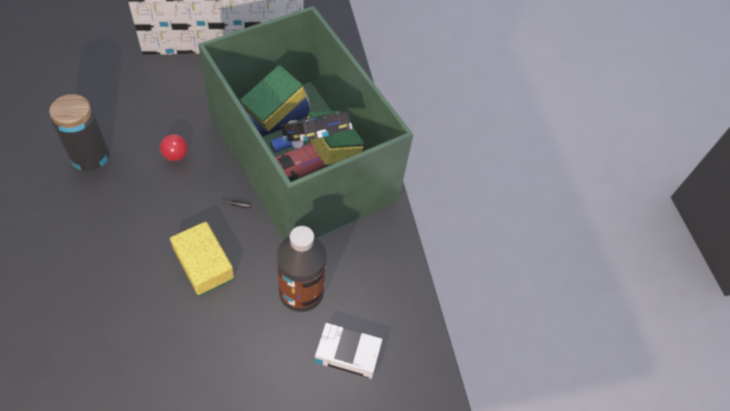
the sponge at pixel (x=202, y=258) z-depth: 37.4 inches.
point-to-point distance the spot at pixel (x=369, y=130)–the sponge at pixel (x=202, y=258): 13.0 inches.
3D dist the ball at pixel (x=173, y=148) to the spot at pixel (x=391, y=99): 55.7 inches.
